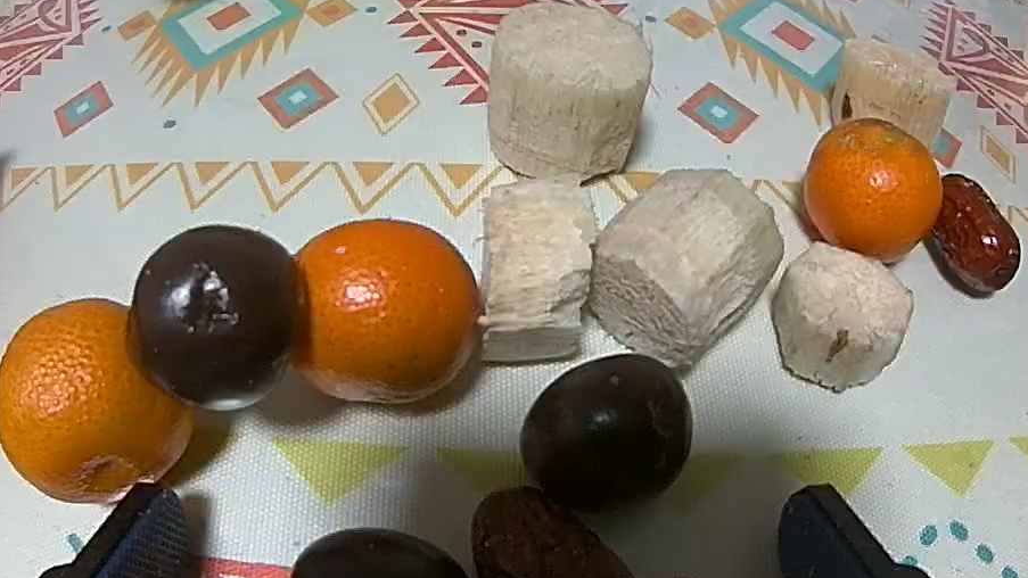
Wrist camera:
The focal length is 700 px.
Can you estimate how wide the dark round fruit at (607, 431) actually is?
2.7cm
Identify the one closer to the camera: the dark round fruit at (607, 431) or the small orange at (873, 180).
the dark round fruit
